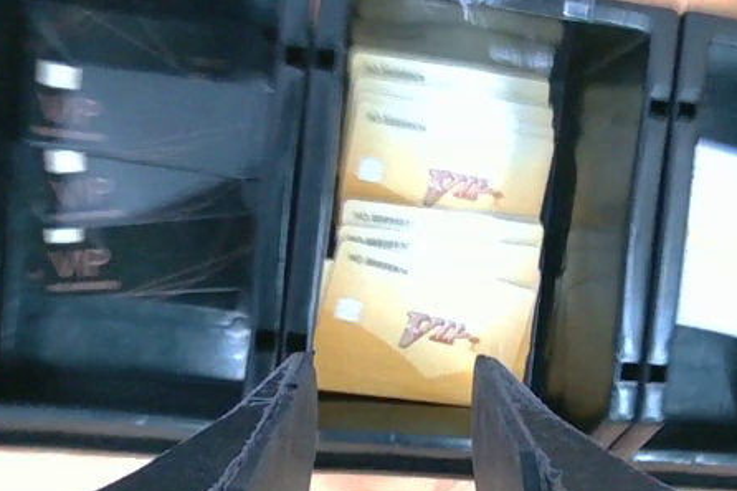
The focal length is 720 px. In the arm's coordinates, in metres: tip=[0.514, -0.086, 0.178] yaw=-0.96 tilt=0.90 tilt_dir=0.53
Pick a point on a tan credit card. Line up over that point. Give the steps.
Tan credit card: at (408, 326)
Spot straight below the gripper: (357, 326)
Gap right in the picture ≈ 0.021 m
Gap up in the picture ≈ 0.001 m
Picture right, in the arm's axes = (cos(yaw), sin(yaw)) = (cos(-0.96), sin(-0.96)) = (0.574, -0.819)
Picture up, in the arm's axes = (-sin(yaw), cos(yaw)) = (0.819, 0.574)
Move = gap right × picture right + gap up × picture up = 0.021 × (0.574, -0.819) + 0.001 × (0.819, 0.574) = (0.013, -0.017) m
Target = tip + move = (0.514, -0.086) + (0.013, -0.017) = (0.527, -0.103) m
Distance to move = √(0.013² + (-0.017)²) = 0.021 m
Lined up already (within 0.02 m)? 0.021 ≥ 0.02, so no
